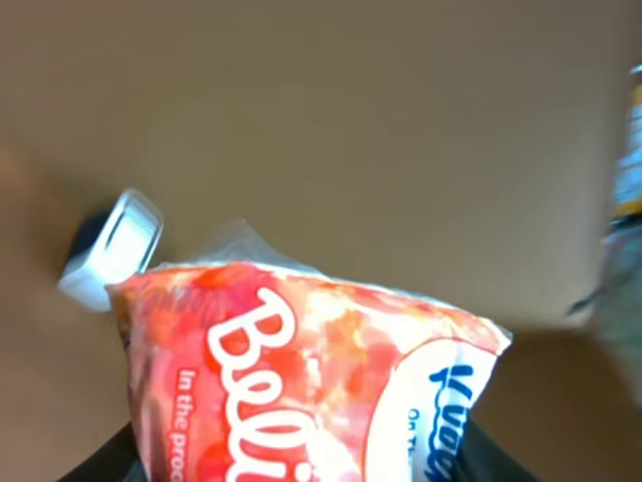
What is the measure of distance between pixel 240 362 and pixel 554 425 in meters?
0.981

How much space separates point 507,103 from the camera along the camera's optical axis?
570 millimetres

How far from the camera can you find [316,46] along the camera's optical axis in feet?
1.602

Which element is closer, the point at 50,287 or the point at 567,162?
the point at 50,287

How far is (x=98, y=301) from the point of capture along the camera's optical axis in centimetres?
57.5

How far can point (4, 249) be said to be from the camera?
47.2cm

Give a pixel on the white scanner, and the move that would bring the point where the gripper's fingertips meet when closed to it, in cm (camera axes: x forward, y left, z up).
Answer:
[115, 247], offset (45.6, 26.2, 2.6)

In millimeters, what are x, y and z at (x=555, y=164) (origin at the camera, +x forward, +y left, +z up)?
(662, -352, 116)

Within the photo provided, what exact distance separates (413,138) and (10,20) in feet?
1.603

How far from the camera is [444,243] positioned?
2.508 ft

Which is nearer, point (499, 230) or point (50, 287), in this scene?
point (50, 287)

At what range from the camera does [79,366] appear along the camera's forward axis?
1.706 feet

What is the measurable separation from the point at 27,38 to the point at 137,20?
0.406 ft

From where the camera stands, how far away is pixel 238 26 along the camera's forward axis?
46.6 centimetres

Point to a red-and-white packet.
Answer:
[304,375]

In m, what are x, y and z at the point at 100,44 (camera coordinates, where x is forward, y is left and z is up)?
(0.471, 0.246, 0.219)

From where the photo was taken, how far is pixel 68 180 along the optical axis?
1.931 feet

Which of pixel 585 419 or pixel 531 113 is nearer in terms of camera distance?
pixel 531 113

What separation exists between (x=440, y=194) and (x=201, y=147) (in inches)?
14.34
